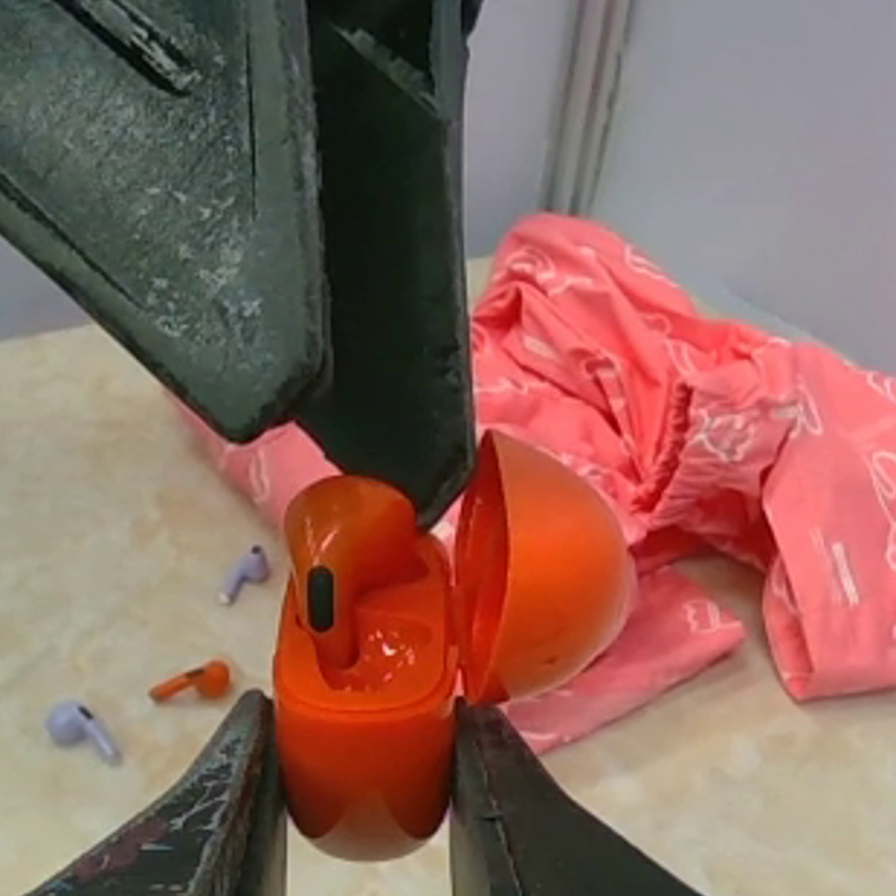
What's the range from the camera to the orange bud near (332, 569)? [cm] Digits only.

12.2

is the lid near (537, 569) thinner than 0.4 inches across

No.

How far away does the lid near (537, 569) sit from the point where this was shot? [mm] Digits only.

118

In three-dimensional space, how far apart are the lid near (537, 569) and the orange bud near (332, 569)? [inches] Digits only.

0.9

